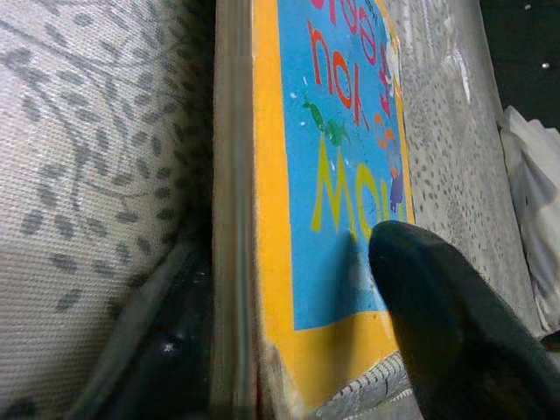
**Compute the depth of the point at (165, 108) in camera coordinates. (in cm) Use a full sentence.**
From where the picture was taken, the point at (165, 108) is about 9.4 centimeters away.

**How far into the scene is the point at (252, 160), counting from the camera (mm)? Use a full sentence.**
Measured from the camera, the point at (252, 160) is 82 millimeters away.

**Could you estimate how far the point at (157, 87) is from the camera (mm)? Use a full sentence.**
Measured from the camera, the point at (157, 87) is 93 millimeters away.

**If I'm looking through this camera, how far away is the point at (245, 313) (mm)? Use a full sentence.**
In camera coordinates, the point at (245, 313) has a depth of 74 millimeters.

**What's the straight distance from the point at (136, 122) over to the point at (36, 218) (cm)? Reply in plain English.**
Straight-line distance, the point at (136, 122) to the point at (36, 218): 3.2 centimeters.

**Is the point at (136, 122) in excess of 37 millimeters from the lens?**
Yes

